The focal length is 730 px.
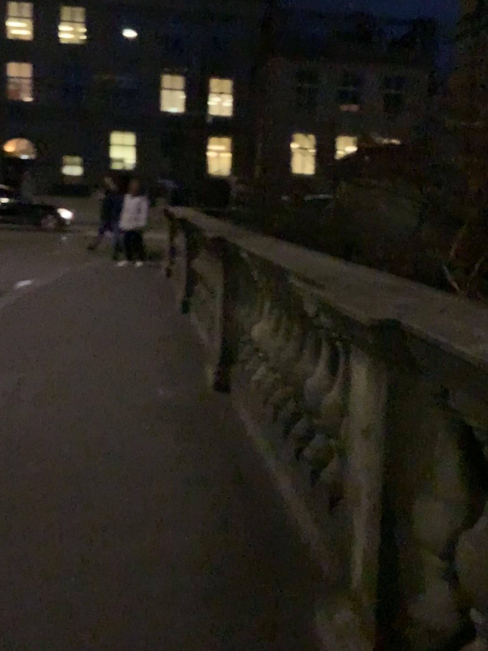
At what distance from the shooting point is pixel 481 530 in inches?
60.6

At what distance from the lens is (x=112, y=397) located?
4634mm

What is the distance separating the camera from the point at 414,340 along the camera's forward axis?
164cm

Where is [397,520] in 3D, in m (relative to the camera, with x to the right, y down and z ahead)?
(0.39, 0.49, 1.85)

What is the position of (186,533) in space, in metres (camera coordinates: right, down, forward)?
(-0.22, 0.80, 2.84)

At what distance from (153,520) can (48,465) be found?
812 millimetres

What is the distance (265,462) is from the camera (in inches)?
136

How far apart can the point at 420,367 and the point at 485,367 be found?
44cm

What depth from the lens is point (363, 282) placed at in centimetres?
207

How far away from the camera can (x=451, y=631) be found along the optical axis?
1.77 m

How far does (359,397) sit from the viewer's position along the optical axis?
1.86 m

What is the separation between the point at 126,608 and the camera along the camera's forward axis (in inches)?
92.1

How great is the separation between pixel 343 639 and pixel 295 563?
0.56m

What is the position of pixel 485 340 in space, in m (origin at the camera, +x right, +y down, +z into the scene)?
(0.46, 0.03, 1.37)

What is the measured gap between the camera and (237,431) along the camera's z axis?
160 inches
